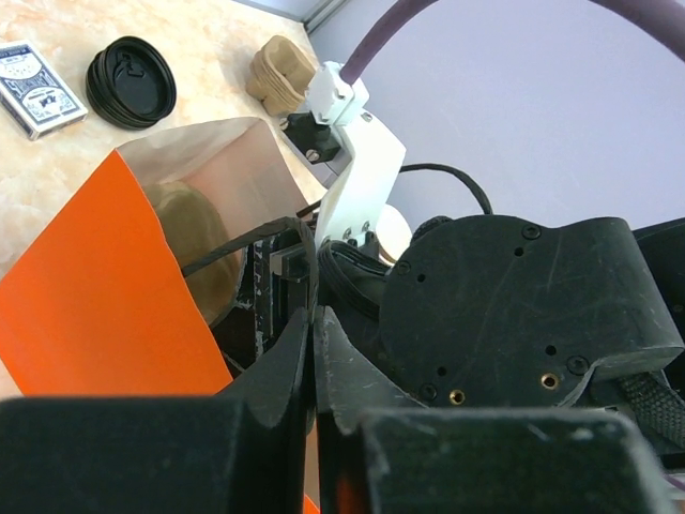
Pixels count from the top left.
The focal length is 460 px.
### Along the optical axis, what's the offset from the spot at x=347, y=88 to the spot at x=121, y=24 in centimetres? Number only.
38.4

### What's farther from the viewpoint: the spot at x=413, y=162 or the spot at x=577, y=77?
spot at x=413, y=162

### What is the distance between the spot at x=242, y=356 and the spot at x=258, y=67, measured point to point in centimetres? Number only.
54.7

